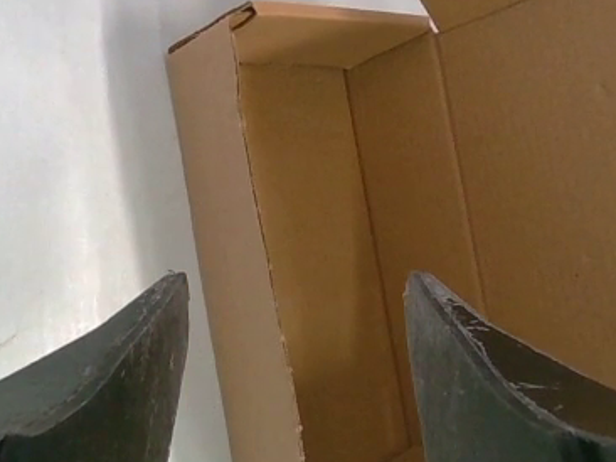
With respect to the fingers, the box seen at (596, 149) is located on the right.
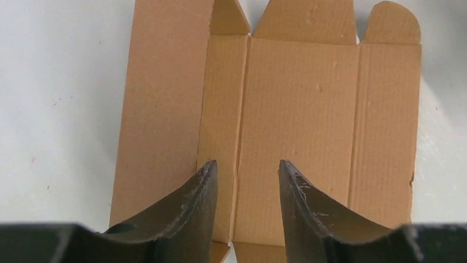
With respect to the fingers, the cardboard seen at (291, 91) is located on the right.
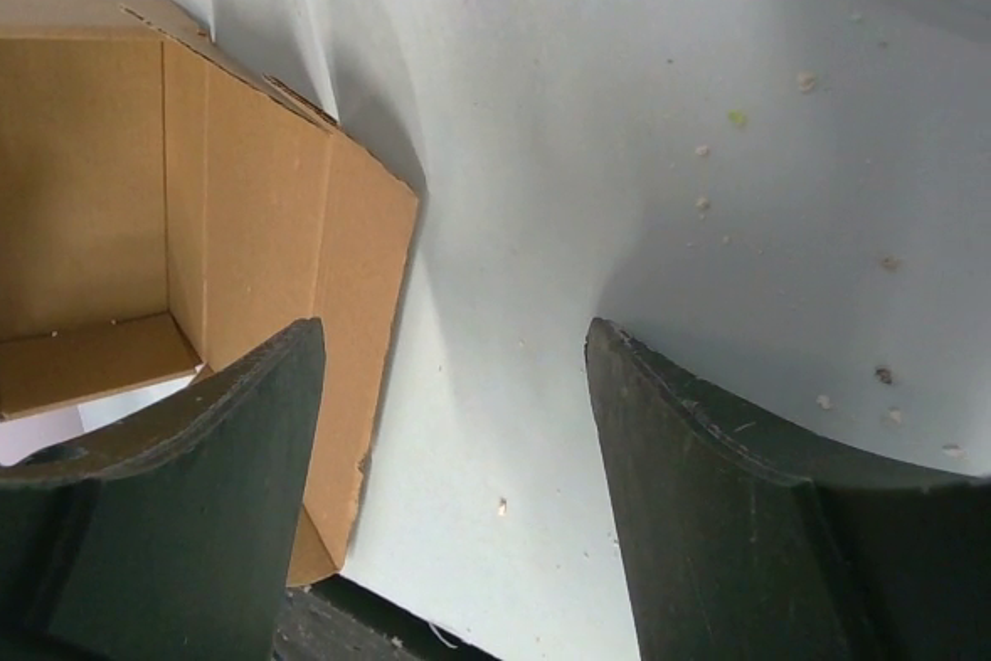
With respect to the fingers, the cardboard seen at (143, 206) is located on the left.
